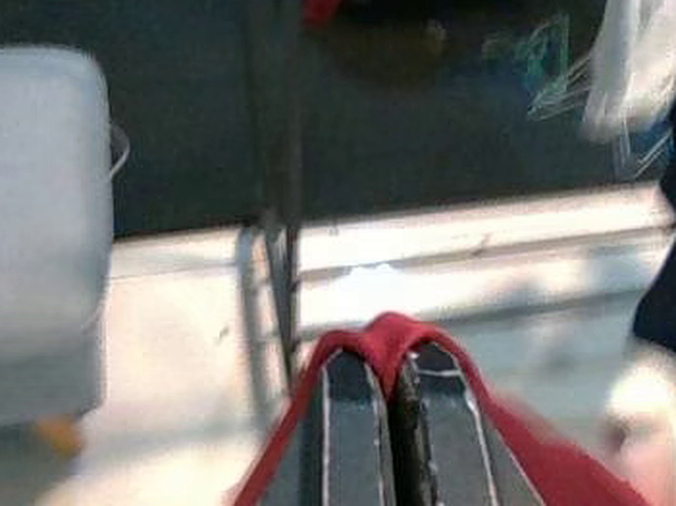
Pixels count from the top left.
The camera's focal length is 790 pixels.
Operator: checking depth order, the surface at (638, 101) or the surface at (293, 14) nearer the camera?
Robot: The surface at (638, 101)
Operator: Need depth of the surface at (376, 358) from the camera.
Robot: 9.5 centimeters
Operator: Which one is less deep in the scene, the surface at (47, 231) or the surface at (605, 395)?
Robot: The surface at (47, 231)
